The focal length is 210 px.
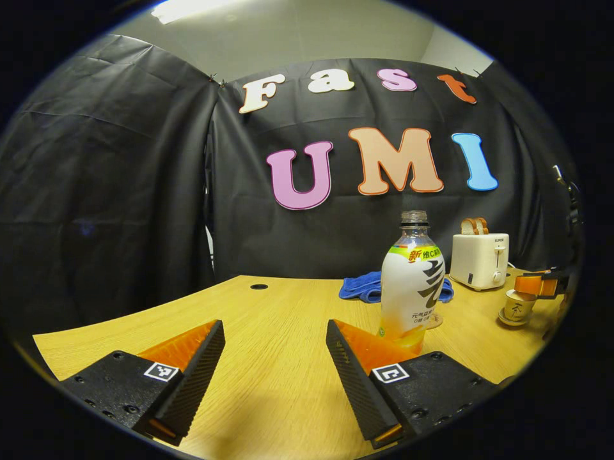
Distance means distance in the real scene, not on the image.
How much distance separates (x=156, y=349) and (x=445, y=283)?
618mm

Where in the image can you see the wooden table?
(266, 396)

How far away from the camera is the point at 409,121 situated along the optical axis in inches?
29.19

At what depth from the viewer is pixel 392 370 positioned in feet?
0.21

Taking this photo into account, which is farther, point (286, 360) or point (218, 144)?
point (218, 144)

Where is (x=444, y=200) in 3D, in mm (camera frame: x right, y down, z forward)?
(596, -141, 728)

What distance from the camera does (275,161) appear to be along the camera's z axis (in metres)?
0.92

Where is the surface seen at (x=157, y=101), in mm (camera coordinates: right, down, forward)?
(-672, -712, 584)

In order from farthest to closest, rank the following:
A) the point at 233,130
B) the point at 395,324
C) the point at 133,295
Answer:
the point at 233,130 → the point at 133,295 → the point at 395,324

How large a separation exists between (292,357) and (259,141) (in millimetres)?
1035

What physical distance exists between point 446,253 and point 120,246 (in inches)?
49.64

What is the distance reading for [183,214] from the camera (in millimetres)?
740

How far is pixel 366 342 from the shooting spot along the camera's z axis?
107 mm

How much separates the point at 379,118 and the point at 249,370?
106.2 cm

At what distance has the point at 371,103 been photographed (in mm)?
787

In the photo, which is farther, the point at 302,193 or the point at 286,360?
the point at 302,193

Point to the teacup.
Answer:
(518,306)

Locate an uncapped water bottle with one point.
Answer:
(414, 280)

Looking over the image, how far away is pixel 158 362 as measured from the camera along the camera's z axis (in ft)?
0.20

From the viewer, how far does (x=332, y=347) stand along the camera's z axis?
0.407 ft
